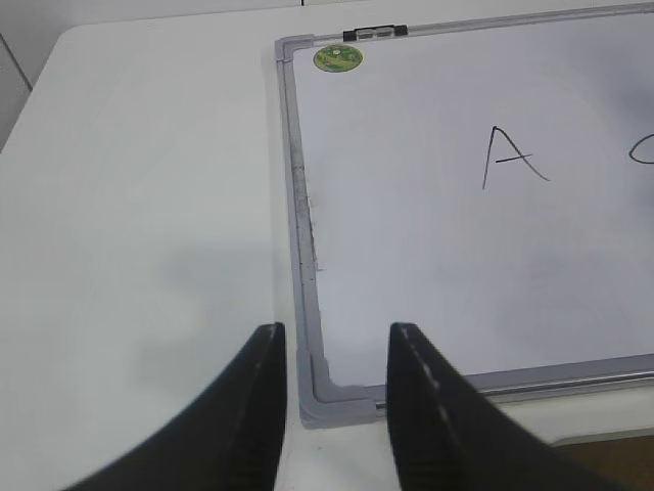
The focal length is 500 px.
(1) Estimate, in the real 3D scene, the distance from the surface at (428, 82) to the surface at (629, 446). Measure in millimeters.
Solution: Approx. 372 mm
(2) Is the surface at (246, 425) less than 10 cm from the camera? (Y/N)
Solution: Y
